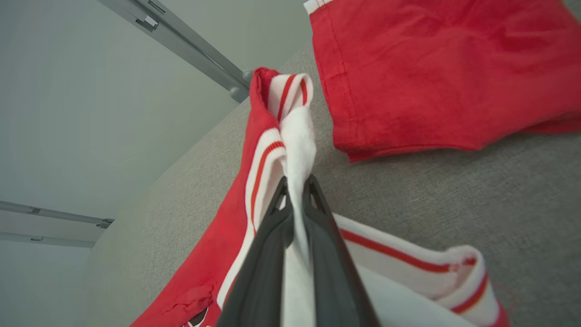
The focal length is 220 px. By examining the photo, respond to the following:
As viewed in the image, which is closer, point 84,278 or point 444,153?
point 444,153

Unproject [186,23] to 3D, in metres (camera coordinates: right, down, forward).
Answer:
(-0.239, -0.320, 0.508)

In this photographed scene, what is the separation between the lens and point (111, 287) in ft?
0.988

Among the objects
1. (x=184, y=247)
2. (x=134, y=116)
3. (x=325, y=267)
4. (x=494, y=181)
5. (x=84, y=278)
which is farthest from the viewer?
(x=134, y=116)

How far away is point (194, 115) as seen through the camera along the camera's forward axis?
0.719 meters

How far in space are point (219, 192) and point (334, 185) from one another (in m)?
0.126

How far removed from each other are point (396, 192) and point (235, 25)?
1.860ft

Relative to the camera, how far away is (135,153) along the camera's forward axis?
78.1cm

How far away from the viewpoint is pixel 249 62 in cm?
62.8

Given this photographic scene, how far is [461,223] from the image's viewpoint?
0.387ft

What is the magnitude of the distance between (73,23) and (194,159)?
0.474m

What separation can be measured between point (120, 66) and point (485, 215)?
0.729 m

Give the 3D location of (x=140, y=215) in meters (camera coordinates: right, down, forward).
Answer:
(-0.214, 0.077, 0.313)

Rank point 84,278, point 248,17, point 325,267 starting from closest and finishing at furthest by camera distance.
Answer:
point 325,267 → point 84,278 → point 248,17

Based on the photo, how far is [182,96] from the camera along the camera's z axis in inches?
25.77

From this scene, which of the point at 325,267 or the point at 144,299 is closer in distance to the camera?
the point at 325,267

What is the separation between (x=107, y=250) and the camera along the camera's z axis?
34.5cm

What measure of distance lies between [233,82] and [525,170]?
667 millimetres

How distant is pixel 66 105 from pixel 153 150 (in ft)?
0.883

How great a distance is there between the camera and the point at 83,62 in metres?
0.510

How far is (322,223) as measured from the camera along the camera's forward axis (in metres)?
0.074

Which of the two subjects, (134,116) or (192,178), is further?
(134,116)

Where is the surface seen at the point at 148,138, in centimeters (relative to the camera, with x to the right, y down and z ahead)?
(-47.9, -8.0, 74.9)
